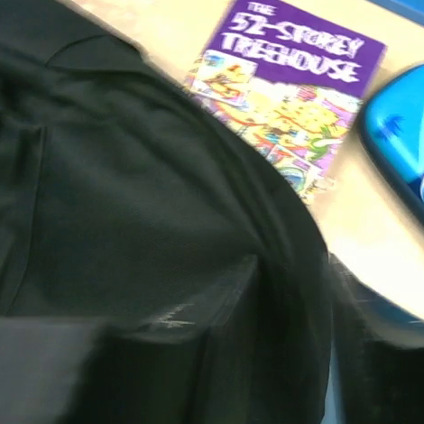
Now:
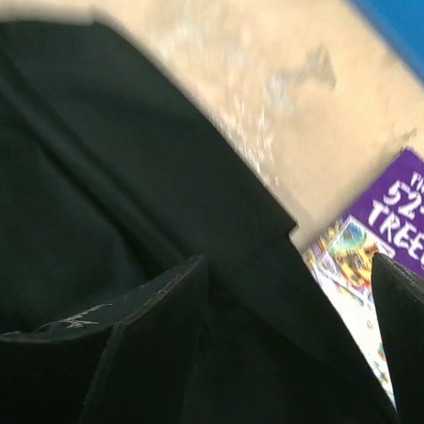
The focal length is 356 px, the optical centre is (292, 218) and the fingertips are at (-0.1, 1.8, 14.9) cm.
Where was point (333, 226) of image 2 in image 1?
[198, 62]
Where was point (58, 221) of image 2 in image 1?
out of view
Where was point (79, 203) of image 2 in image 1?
out of view
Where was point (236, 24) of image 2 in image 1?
out of view
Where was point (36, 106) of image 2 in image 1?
out of view
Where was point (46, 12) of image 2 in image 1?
out of view
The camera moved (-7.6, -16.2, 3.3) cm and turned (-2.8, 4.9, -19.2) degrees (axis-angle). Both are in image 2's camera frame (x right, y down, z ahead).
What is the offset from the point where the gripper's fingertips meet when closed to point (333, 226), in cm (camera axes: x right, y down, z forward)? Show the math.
Same point in image 1: (198, 62)
Lens distortion: small
Corrected for the turn = (198, 62) rotated by (2.8, -4.9, 19.2) degrees = (225, 9)
Shift in y = 9 - 226 = -217 px
Pixels from centre = 9 - 218 = -209 px
Depth = (focal length × move down - pixels from centre × move ahead) / shift = (356 × (-16.2) - (-209) × 3.3) / (-217) = (-5767.2 - (-689.7)) / (-217) = -5077.5 / (-217) = 23.4 cm
Right of the camera = (x - centre x) × depth / focal length = (333 - 292) × 23.4 / 356 = 2.7 cm
Down from the camera = (y - centre y) × depth / focal length = (226 - 218) × 23.4 / 356 = 0.5 cm
From the fingertips = (right, down, depth) - fingertips = (2.7, 0.5, 23.4) - (-0.1, 1.8, 14.9) = (2.8, -1.3, 8.5) cm
Between the fingers? no
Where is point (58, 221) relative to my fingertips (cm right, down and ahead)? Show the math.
Same point in image 1: out of view, so can't triangulate
Estimated depth ≈ 19.6 cm
Right of the camera ≈ -13.1 cm
Down from the camera ≈ 0.2 cm
From the fingertips = (right, down, depth) - fingertips = (-13.1, 0.2, 19.6) - (-0.1, 1.8, 14.9) = (-13.0, -1.6, 4.7) cm
Between the fingers? no
